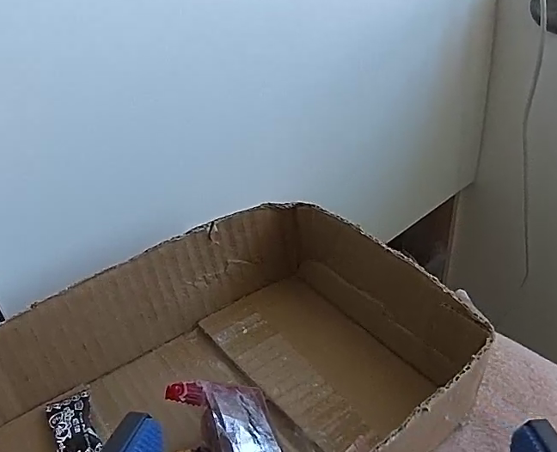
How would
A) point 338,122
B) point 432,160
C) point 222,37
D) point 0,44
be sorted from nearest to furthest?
point 0,44 → point 222,37 → point 338,122 → point 432,160

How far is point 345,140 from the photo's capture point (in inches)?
19.26

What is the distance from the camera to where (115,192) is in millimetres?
337

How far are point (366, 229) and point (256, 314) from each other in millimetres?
271

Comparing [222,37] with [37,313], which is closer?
[37,313]

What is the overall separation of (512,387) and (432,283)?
82mm

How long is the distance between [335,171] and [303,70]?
0.115 m

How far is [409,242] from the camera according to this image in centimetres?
78.7

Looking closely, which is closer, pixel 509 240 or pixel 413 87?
pixel 413 87

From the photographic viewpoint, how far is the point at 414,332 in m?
0.283

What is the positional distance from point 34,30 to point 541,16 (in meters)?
0.514

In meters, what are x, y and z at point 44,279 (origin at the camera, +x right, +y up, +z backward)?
(-0.152, -0.031, -0.319)

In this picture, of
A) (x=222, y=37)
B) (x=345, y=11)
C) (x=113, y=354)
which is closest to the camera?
(x=113, y=354)

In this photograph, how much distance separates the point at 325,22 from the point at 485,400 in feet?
1.016

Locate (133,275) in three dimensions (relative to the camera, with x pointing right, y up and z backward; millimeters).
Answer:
(-83, -27, -295)

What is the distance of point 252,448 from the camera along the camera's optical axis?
0.694 feet

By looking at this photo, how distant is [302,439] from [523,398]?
126 mm

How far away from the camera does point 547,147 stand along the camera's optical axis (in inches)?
23.67

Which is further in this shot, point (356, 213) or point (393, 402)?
point (356, 213)

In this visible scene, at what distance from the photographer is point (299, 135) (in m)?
0.444

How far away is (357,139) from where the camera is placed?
1.644 ft

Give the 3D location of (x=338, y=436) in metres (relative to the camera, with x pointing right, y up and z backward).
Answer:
(0.029, -0.106, -0.251)

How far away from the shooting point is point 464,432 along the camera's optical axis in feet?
0.823
